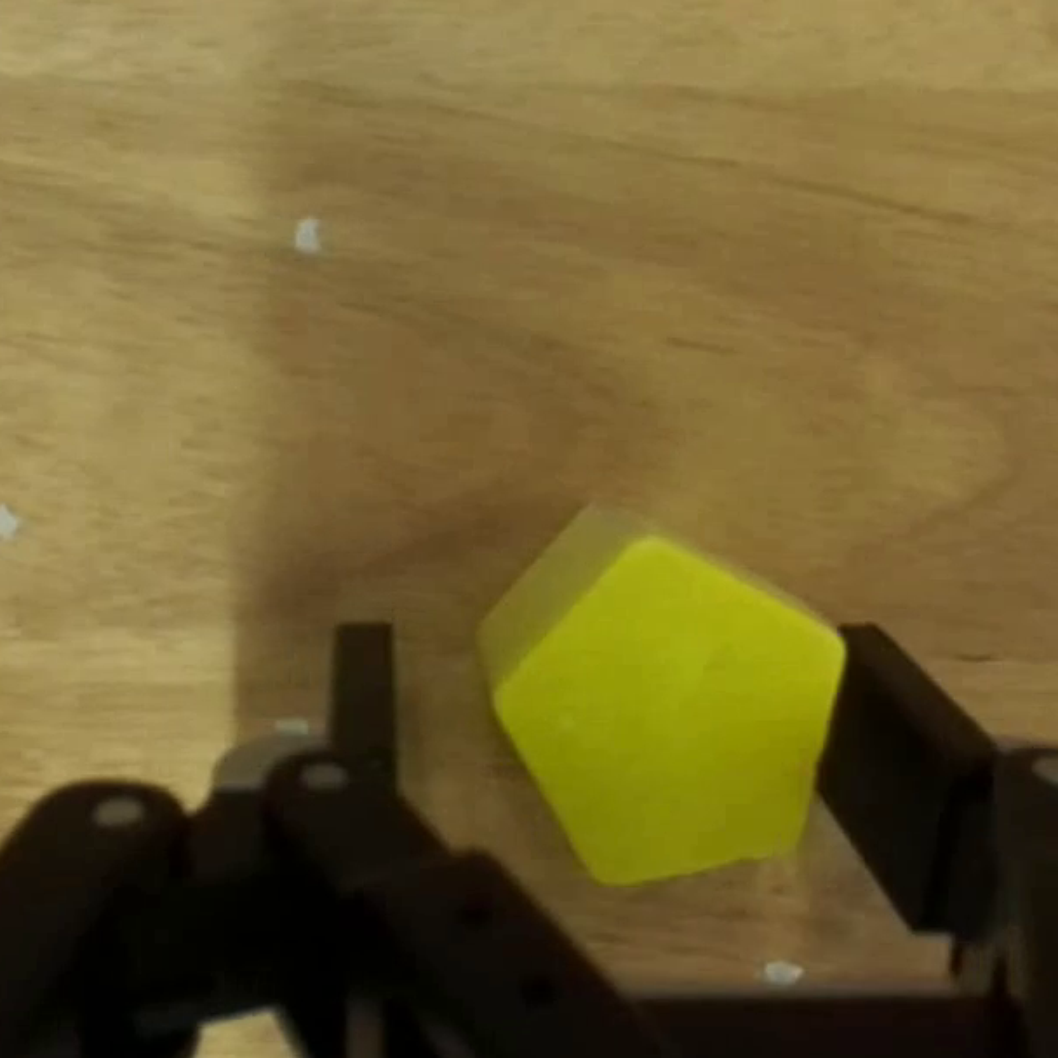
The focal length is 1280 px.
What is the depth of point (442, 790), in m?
0.192
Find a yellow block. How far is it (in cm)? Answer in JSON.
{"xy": [670, 719], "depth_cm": 14.9}
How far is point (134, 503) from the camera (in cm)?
18.6
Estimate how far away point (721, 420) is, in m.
0.182
